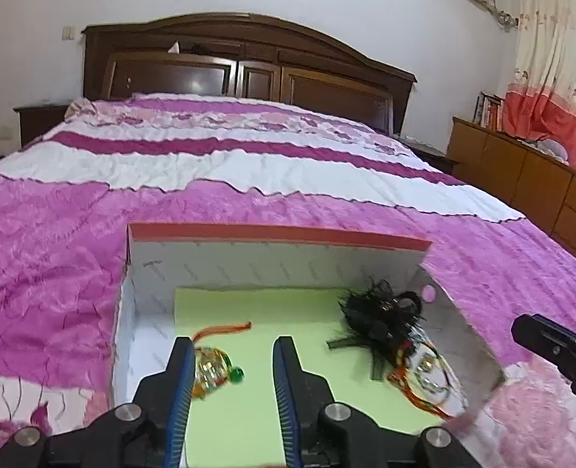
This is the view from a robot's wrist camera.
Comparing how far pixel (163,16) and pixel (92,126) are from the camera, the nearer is pixel (92,126).
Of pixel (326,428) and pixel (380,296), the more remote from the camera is pixel (380,296).
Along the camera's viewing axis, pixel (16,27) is 1272 millimetres out.
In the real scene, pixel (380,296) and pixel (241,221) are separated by 222 millimetres, point to point.
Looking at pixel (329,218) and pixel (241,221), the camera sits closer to pixel (241,221).
